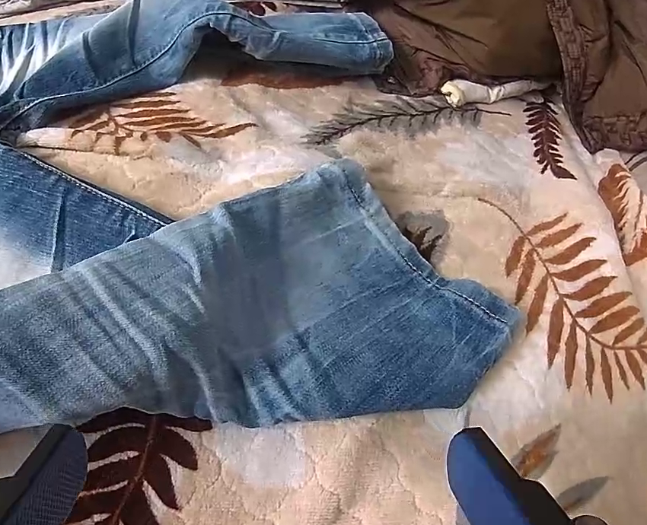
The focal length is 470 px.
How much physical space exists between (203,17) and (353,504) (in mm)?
356

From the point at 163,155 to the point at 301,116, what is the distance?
0.432ft

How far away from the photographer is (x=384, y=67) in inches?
16.71

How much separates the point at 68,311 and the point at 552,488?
259 mm

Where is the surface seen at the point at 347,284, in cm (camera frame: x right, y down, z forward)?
(1.3, 1.2, 25.3)

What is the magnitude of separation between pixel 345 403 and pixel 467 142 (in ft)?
0.946

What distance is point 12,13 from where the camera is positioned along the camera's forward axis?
444 millimetres

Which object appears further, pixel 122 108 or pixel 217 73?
pixel 217 73

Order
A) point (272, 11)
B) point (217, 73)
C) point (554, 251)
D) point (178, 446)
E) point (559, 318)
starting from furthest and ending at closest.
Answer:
point (272, 11), point (217, 73), point (554, 251), point (559, 318), point (178, 446)

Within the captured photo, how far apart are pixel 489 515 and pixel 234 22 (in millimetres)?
365

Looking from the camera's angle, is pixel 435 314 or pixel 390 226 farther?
pixel 390 226

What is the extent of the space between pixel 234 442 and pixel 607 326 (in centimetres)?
26.2

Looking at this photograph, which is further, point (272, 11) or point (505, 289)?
point (272, 11)

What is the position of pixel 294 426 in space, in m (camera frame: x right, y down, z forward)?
(-0.012, 0.076, 0.209)

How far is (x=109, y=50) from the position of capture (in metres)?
0.344

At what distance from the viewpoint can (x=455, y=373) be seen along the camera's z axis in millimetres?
224

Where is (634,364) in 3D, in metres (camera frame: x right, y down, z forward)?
(0.219, 0.064, 0.268)

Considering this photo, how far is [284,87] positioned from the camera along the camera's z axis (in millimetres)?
408

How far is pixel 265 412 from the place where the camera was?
194 mm

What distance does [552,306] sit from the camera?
294 mm

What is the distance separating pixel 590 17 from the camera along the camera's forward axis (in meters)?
0.374

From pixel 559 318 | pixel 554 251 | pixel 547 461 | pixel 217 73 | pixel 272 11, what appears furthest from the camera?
pixel 272 11

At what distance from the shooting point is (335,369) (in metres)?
0.207
